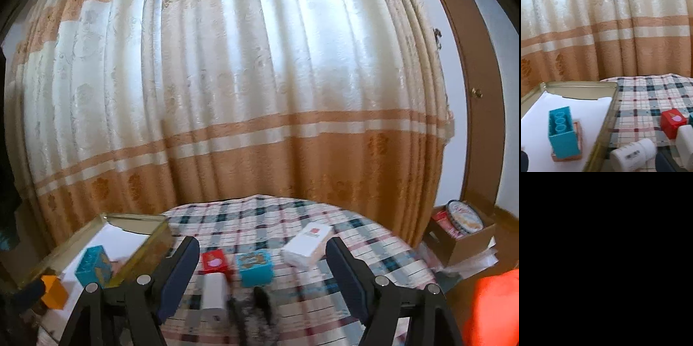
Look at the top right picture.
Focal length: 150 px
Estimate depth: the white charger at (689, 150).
That's 15.5 cm.
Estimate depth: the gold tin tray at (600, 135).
That's 18.4 cm.
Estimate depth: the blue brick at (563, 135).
That's 17.2 cm.
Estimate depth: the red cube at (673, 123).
That's 20.9 cm.
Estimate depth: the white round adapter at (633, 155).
That's 17.3 cm.
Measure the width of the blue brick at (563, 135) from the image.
3.2 cm
